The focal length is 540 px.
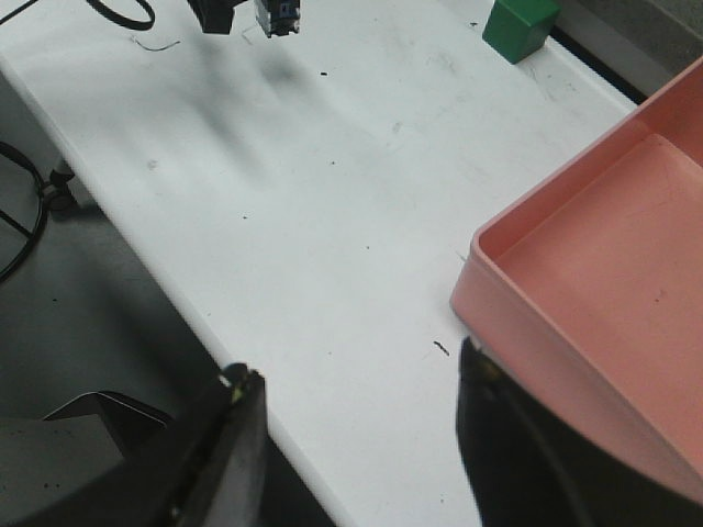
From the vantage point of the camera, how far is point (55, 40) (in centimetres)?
51.7

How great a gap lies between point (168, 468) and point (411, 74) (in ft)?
1.728

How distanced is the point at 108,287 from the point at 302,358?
89.8 centimetres

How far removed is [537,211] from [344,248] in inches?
6.16

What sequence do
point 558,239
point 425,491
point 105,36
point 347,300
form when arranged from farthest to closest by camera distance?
point 105,36 → point 558,239 → point 347,300 → point 425,491

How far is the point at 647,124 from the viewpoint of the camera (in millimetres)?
477

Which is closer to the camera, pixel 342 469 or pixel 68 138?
pixel 342 469

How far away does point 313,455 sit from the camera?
0.375 metres

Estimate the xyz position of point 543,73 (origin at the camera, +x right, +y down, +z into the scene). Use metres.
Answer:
(0.202, -0.185, 0.566)

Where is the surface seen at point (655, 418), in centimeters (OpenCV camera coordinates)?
(23.0, 12.6, 40.9)

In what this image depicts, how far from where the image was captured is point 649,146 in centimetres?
52.8

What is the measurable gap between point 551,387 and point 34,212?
3.999ft

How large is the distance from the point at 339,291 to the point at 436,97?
0.233m

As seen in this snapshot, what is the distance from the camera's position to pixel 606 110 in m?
0.550

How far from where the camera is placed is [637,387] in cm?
41.8

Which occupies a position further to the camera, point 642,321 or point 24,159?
point 24,159

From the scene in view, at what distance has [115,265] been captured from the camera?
118.8 cm

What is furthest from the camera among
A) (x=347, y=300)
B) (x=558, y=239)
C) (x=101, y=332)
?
(x=101, y=332)

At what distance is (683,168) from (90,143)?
54.3cm

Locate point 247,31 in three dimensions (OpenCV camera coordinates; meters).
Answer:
(-0.102, -0.222, 0.550)

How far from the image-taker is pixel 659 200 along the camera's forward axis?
0.499 metres

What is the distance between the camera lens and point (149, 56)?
521 millimetres

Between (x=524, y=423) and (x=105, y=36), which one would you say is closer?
(x=524, y=423)
